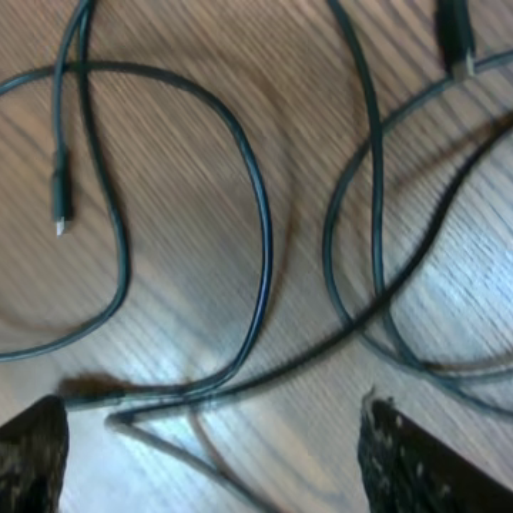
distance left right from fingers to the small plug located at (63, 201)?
left: 76mm

